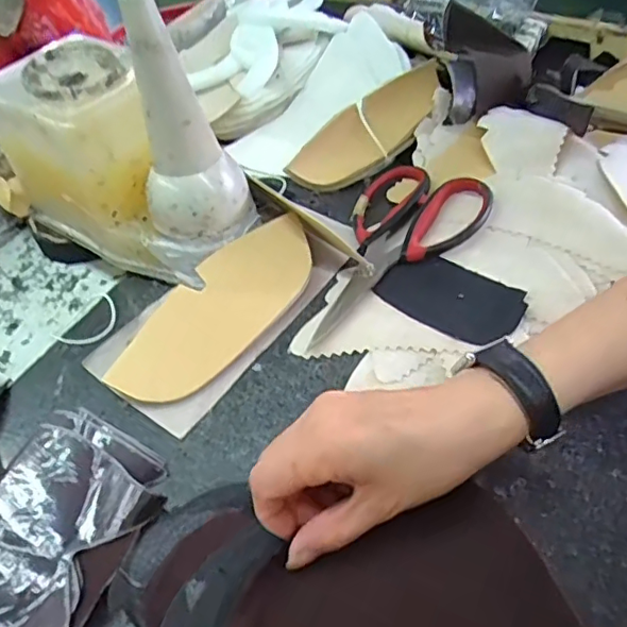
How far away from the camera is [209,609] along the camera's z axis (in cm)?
28.0

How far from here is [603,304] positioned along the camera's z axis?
1.008 ft

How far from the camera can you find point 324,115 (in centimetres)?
53.0

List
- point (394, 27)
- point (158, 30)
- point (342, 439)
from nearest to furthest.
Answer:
point (342, 439) < point (158, 30) < point (394, 27)

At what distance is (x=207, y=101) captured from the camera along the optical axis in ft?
1.714

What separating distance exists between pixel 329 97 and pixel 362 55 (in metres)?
0.053

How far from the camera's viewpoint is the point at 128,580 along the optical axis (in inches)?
11.29

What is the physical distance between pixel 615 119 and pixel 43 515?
20.33 inches

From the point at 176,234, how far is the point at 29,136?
12.2cm

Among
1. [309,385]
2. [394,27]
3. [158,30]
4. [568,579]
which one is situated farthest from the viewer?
[394,27]

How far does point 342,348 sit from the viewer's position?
1.294ft

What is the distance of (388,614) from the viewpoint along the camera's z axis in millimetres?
270

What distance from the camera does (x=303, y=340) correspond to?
400 mm

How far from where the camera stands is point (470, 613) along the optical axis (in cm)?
26.4

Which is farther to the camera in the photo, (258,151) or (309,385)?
(258,151)

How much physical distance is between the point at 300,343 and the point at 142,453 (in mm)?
121

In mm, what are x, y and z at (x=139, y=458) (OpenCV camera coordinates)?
(-102, 85, 351)

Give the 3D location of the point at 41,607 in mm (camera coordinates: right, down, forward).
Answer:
(-139, 150, 305)

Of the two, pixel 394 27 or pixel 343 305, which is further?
pixel 394 27

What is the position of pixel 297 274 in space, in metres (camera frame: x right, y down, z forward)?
(-0.012, -0.027, 0.418)

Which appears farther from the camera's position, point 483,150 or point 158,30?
point 483,150

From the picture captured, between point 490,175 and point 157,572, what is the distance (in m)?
0.374

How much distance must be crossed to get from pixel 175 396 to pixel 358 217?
19.3cm
